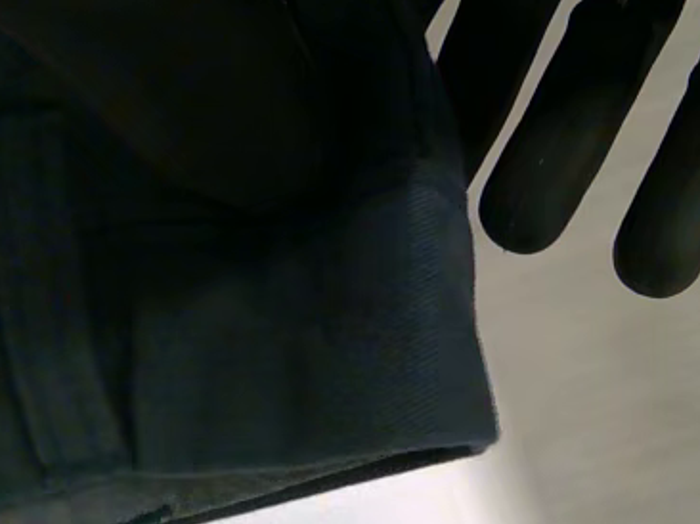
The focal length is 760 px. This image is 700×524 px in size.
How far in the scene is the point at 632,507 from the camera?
57.7cm

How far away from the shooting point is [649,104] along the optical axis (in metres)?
0.553

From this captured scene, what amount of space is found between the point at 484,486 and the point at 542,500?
0.067m

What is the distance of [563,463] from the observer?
23.70 inches

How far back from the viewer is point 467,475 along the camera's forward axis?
1.847ft

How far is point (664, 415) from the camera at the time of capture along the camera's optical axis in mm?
561

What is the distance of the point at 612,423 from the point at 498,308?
130 millimetres

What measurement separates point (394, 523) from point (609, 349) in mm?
237

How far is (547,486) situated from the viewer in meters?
0.610

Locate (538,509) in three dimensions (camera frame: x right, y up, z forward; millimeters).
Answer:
(158, -208, 615)

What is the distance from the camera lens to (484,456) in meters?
0.600

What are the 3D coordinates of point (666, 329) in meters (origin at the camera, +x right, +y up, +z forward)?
(0.243, -0.052, 0.556)

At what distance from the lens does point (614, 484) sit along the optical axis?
583 millimetres

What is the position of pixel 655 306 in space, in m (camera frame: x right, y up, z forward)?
(0.235, -0.035, 0.558)

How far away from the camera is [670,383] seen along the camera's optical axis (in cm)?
55.7
